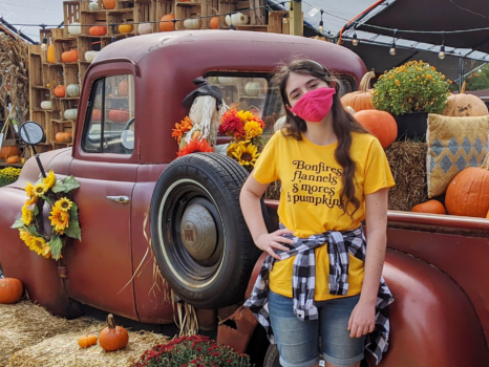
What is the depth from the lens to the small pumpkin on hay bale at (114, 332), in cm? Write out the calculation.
Opposite edges: (110, 313), (110, 351)
True span across the line of sight ≈ 19.9 cm
Apparent span = 351 - 313 = 38 px
Focal length ≈ 740 px
Depth = focal length · true span / apparent span = 740 · 19.9 / 38 = 387.5 cm
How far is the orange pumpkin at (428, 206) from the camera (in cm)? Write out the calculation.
Opposite edges: (411, 210), (446, 213)
True span across the line of sight ≈ 16.7 cm
Apparent span = √((446 - 411)² + (213 - 210)²) = 35 px
Depth = focal length · true span / apparent span = 740 · 16.7 / 35 = 353.1 cm
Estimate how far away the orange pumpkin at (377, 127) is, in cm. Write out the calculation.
Opposite edges: (356, 111), (389, 146)
True span across the line of sight ≈ 23.8 cm
Apparent span = √((389 - 356)² + (146 - 111)²) = 48 px
Depth = focal length · true span / apparent span = 740 · 23.8 / 48 = 366.9 cm
